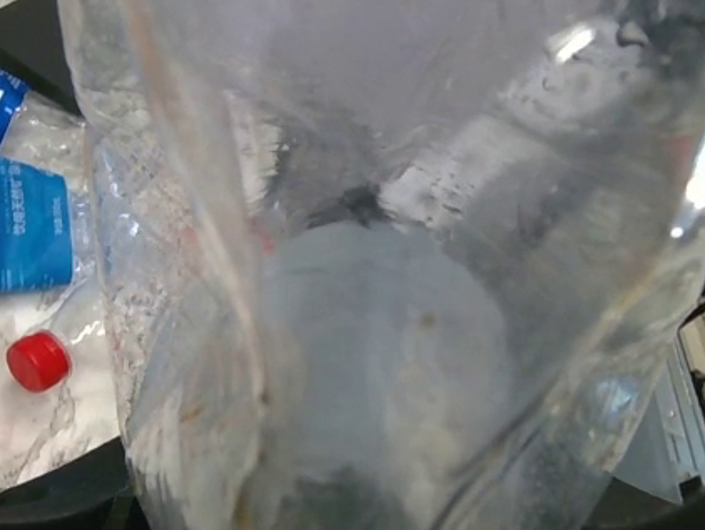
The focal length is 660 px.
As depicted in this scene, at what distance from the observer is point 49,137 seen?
19.98 inches

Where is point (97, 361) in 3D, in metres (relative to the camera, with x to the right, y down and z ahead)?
(-0.165, 0.063, 0.427)

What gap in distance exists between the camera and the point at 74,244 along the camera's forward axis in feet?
1.489

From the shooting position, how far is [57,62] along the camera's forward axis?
0.532 metres

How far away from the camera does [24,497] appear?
0.075 meters

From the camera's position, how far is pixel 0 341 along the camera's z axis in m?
0.401

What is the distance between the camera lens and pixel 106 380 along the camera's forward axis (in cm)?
42.1

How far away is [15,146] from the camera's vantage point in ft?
1.605

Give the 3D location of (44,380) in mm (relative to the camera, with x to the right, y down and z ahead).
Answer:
(-172, 64, 367)

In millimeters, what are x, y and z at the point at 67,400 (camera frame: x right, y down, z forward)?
(-174, 83, 402)

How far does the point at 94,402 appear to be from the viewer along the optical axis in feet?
1.344

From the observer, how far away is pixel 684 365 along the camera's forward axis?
2.823ft
